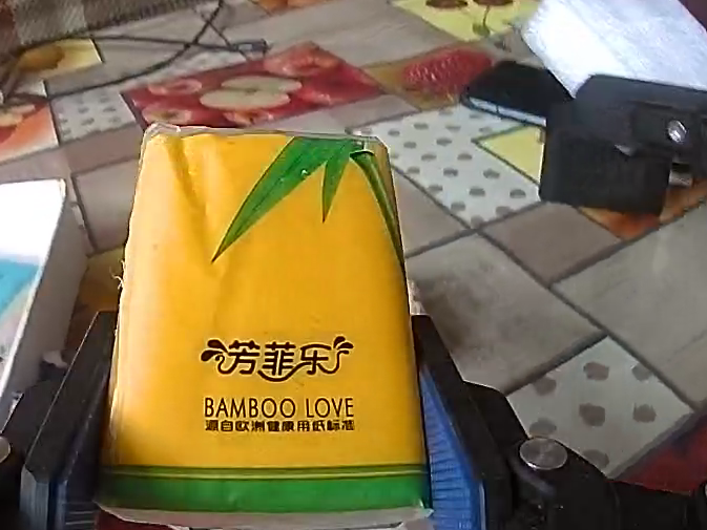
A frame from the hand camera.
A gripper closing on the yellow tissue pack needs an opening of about 4.6 cm.
